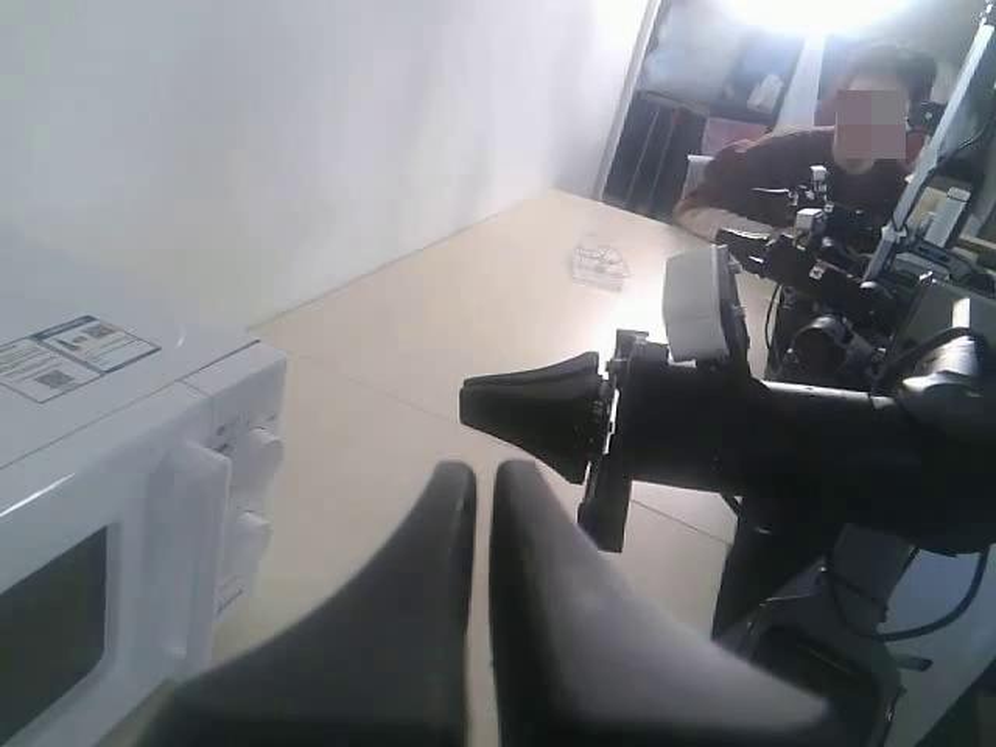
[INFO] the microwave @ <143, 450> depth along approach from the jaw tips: 29.9 cm.
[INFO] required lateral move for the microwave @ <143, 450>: Left.
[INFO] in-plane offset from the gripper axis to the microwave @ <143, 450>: 20.7 cm to the left; 14.8 cm down.
